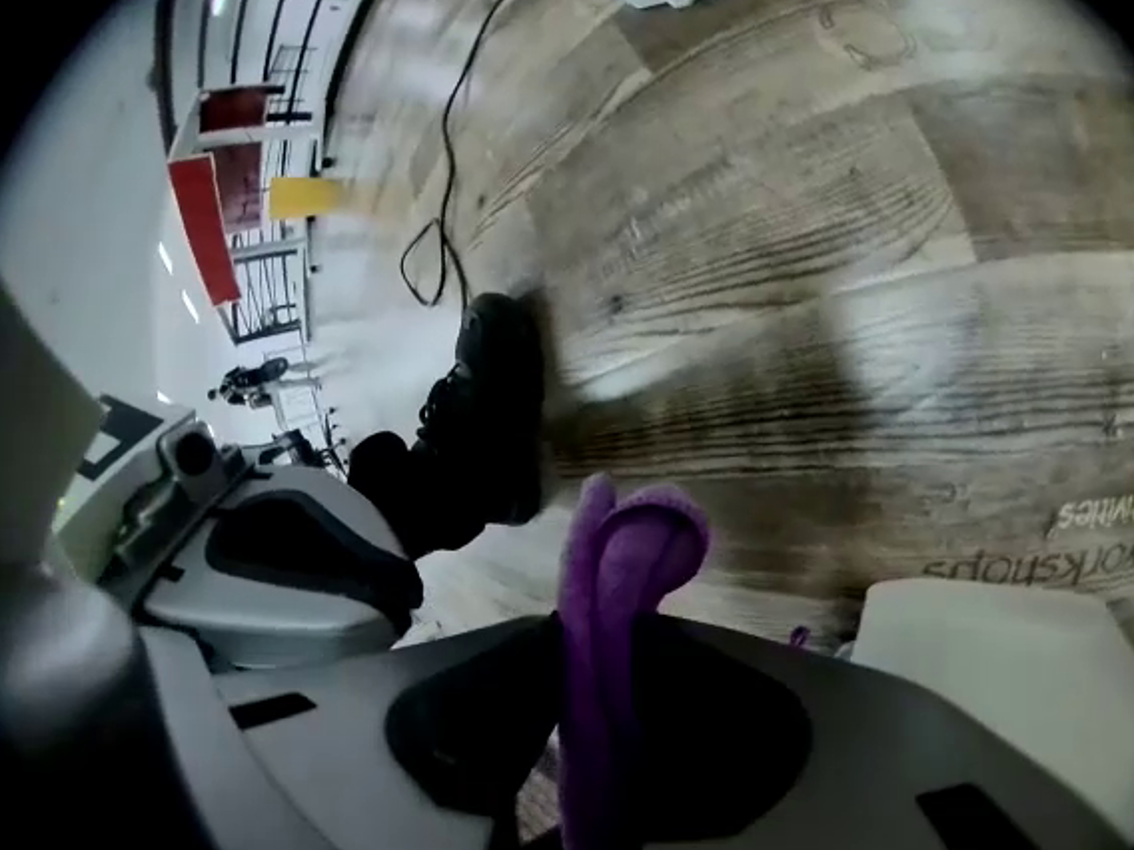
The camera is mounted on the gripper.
Operator: With the gripper opened to 9 cm, will the black shoe fit between the fingers?
Robot: no
Operator: Need the farther of the black shoe and the purple terry cloth from the camera.
Robot: black shoe
